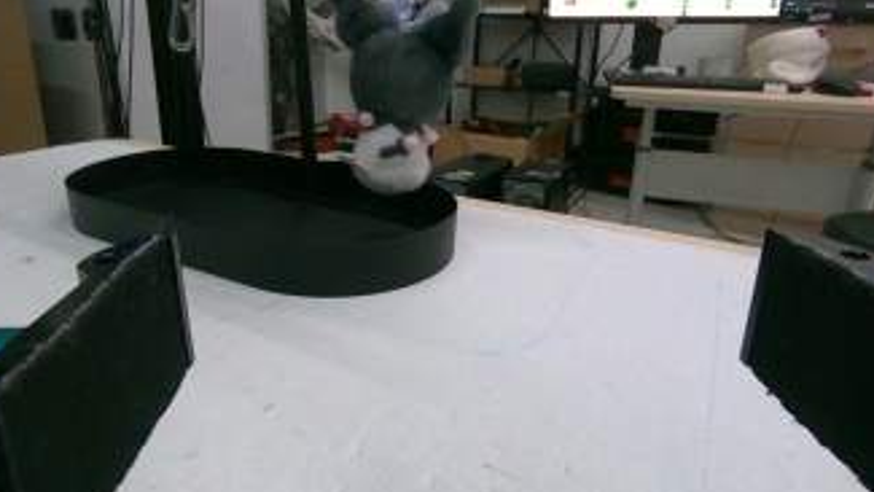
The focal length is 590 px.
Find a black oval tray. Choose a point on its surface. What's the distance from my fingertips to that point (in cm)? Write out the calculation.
Where the fingertips would meet: pixel (449, 264), depth ≈ 11.2 cm
Black oval tray: pixel (318, 224), depth ≈ 41.2 cm
Forward = object depth − fingertip depth = 41.2 − 11.2 = 30.0 cm
Right of the fingertips ≈ -6.9 cm
Down from the fingertips ≈ -1.0 cm
Total distance = √(forward² + right² + down²) = √(30.0² + (-6.9)² + (-1.0)²) = 30.8 cm
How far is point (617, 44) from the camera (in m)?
2.857
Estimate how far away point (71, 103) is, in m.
2.187
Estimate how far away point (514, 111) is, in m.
3.130
